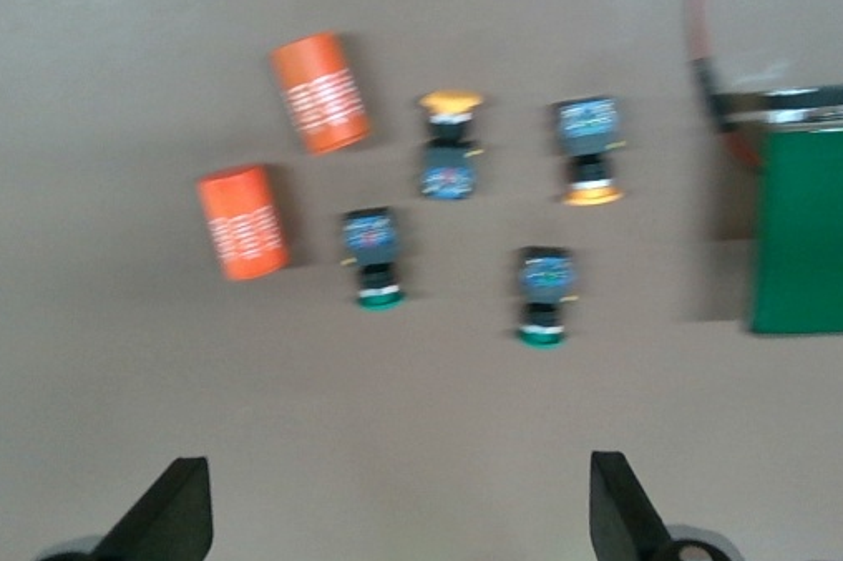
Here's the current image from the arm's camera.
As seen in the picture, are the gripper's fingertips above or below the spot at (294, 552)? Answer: In the picture, the gripper's fingertips are above the spot at (294, 552).
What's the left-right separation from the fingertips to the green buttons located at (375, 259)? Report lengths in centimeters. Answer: About 4.4cm left.
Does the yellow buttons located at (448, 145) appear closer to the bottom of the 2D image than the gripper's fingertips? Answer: No.
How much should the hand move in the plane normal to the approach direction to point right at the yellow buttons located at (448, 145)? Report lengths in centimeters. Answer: It's 1.3cm right and 9.4cm up in the gripper's frame.
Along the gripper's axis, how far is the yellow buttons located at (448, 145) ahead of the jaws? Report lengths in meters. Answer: Something like 0.323m.
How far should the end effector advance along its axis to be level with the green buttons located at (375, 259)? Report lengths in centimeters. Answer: 34.1cm from the fingertips.
